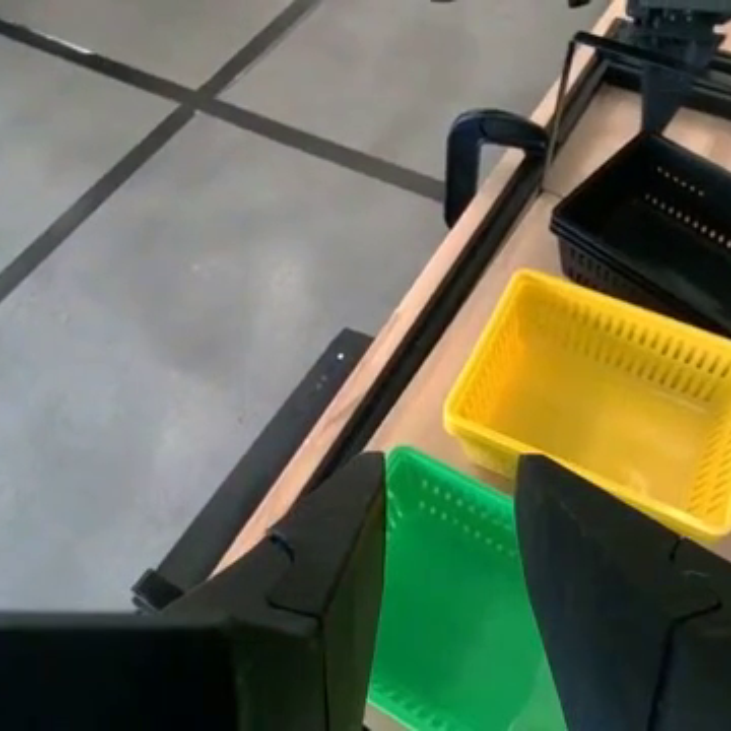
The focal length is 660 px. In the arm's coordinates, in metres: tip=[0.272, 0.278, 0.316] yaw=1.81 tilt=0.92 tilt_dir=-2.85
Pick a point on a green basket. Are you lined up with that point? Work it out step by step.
Green basket: pixel (459, 671)
Going straight down, the gripper lands at: (461, 696)
Gap right in the image ≈ -0.001 m
Gap up in the image ≈ 0.013 m
Image right, in the arm's axes = (cos(yaw), sin(yaw)) = (cos(1.81), sin(1.81)) = (-0.237, 0.972)
Image up, in the arm's axes = (-sin(yaw), cos(yaw)) = (-0.972, -0.237)
Move = gap right × image right + gap up × image up = -0.001 × (-0.237, 0.972) + 0.013 × (-0.972, -0.237) = (-0.012, -0.004) m
Goal = tip + move = (0.272, 0.278) + (-0.012, -0.004) = (0.260, 0.274) m
Distance to move = √((-0.012)² + (-0.004)²) = 0.013 m
Lined up (within 0.02 m)? 0.013 < 0.02, so yes
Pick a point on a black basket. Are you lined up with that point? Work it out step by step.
Black basket: pixel (685, 242)
Going straight down, the gripper lands at: (461, 696)
Gap right in the image ≈ 0.178 m
Gap up in the image ≈ 0.301 m
Image right, in the arm's axes = (cos(yaw), sin(yaw)) = (cos(1.81), sin(1.81)) = (-0.237, 0.972)
Image up, in the arm's axes = (-sin(yaw), cos(yaw)) = (-0.972, -0.237)
Move = gap right × image right + gap up × image up = 0.178 × (-0.237, 0.972) + 0.301 × (-0.972, -0.237) = (-0.335, 0.102) m
Goal = tip + move = (0.272, 0.278) + (-0.335, 0.102) = (-0.063, 0.380) m
Distance to move = √((-0.335)² + 0.102²) = 0.350 m
Lined up (within 0.02 m)? 0.350 ≥ 0.02, so no
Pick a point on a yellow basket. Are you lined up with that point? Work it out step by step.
Yellow basket: pixel (597, 386)
Going straight down, the gripper lands at: (461, 696)
Gap right in the image ≈ 0.096 m
Gap up in the image ≈ 0.180 m
Image right, in the arm's axes = (cos(yaw), sin(yaw)) = (cos(1.81), sin(1.81)) = (-0.237, 0.972)
Image up, in the arm's axes = (-sin(yaw), cos(yaw)) = (-0.972, -0.237)
Move = gap right × image right + gap up × image up = 0.096 × (-0.237, 0.972) + 0.180 × (-0.972, -0.237) = (-0.198, 0.051) m
Goal = tip + move = (0.272, 0.278) + (-0.198, 0.051) = (0.074, 0.329) m
Distance to move = √((-0.198)² + 0.051²) = 0.204 m
Lined up (within 0.02 m)? 0.204 ≥ 0.02, so no
